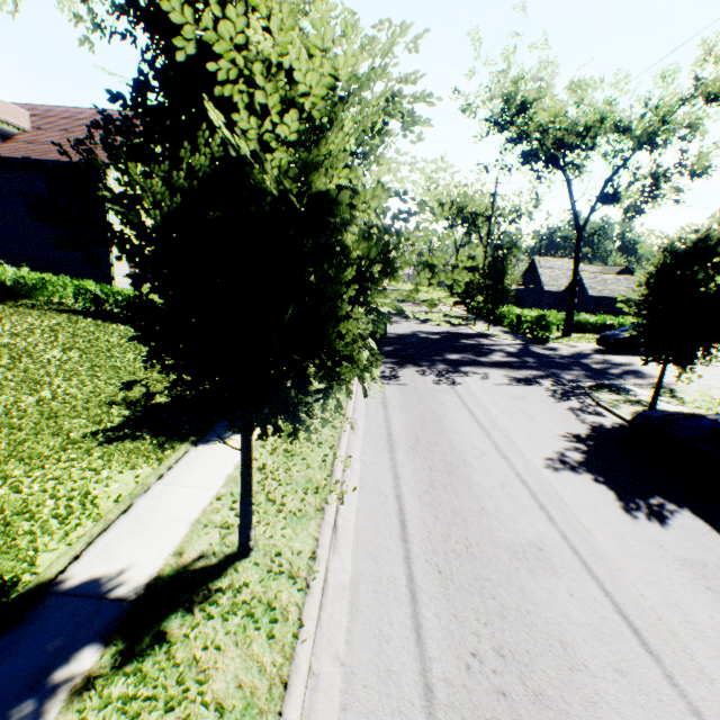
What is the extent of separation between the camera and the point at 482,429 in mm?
10117

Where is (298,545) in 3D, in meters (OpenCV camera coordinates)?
(-0.90, 2.70, 5.26)

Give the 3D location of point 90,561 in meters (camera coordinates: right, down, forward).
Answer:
(-3.52, 2.64, 4.71)

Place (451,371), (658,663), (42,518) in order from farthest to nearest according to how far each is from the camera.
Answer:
1. (451,371)
2. (42,518)
3. (658,663)

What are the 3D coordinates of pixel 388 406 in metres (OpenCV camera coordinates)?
(0.90, 1.47, 11.30)

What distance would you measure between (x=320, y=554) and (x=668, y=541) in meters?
5.90

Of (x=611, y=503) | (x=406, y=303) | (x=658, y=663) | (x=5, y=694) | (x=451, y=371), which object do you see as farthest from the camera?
(x=406, y=303)

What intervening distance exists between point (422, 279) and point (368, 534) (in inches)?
170

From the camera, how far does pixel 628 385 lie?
1580 cm

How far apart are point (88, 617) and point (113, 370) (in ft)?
29.1

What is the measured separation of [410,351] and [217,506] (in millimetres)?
14931

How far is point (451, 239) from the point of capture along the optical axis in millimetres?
3246

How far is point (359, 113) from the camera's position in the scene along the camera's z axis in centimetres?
222

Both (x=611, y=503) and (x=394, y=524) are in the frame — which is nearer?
(x=394, y=524)

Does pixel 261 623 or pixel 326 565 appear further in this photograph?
pixel 326 565

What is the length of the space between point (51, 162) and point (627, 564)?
27.9 metres

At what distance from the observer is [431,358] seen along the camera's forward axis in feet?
60.3

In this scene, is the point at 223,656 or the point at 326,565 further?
the point at 326,565

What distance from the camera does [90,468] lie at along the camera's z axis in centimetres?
659

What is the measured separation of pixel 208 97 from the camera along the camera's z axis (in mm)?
3537

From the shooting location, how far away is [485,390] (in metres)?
13.6

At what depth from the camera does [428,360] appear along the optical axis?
17828 millimetres

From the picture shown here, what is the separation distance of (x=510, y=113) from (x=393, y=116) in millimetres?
36251
